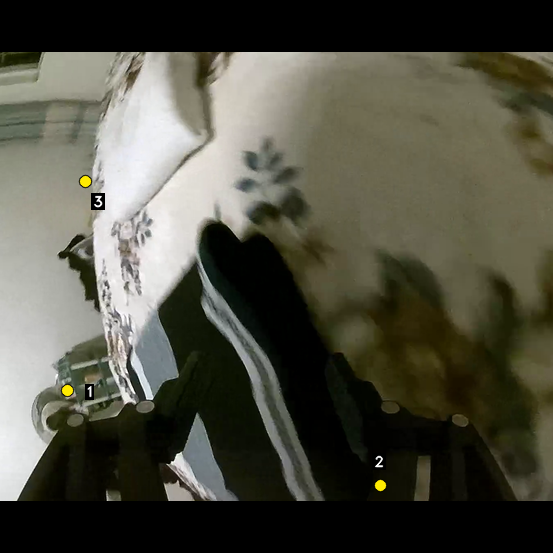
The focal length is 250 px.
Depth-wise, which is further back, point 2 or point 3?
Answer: point 3
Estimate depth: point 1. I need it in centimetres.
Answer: 105.0 centimeters
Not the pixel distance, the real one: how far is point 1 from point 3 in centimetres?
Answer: 155.6 centimeters
